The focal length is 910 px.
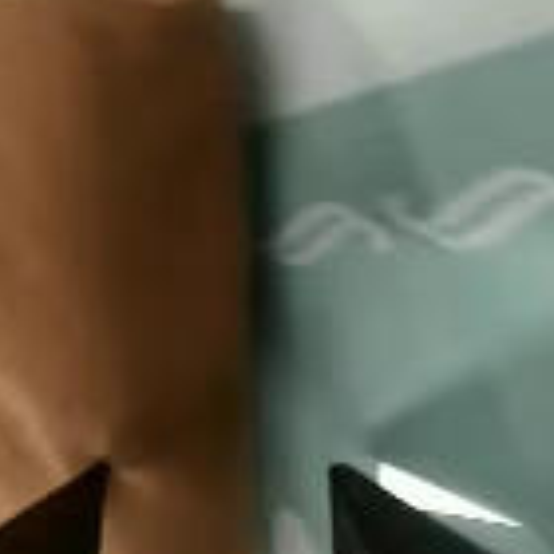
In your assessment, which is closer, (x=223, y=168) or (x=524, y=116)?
(x=524, y=116)

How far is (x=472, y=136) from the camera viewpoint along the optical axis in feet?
0.414

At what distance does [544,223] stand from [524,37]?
24mm

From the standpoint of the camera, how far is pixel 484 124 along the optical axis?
0.124 meters

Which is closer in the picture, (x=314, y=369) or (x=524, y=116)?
(x=524, y=116)

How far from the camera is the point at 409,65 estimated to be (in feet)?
0.422

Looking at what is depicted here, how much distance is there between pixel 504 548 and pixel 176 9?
0.106 meters

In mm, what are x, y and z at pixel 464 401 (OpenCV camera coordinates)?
(30, 20, 148)

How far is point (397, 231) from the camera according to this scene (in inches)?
5.65

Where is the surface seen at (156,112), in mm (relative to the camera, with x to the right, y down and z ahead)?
(-21, -29, 158)

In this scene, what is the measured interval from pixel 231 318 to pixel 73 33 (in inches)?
2.35

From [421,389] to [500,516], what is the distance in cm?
2.4

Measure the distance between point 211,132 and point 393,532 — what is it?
0.077 metres

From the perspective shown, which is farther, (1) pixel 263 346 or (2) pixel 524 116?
(1) pixel 263 346

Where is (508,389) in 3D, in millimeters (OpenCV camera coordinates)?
(35, 17, 140)

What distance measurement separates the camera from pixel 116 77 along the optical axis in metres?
0.156

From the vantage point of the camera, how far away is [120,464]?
0.595 feet

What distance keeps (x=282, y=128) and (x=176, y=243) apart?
3.0cm

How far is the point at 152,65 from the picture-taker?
6.13 inches

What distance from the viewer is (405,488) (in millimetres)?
169

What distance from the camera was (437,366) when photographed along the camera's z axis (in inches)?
5.87
